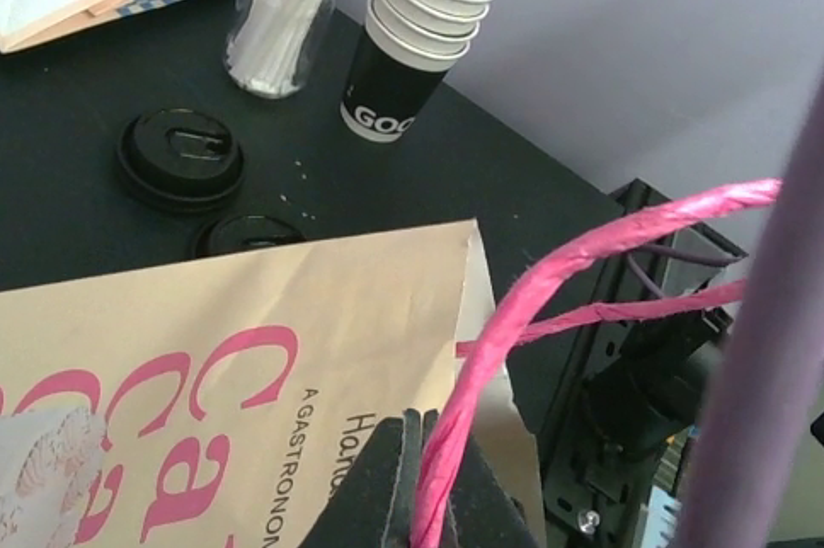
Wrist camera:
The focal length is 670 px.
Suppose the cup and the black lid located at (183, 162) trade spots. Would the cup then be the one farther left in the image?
yes
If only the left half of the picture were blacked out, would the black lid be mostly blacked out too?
yes
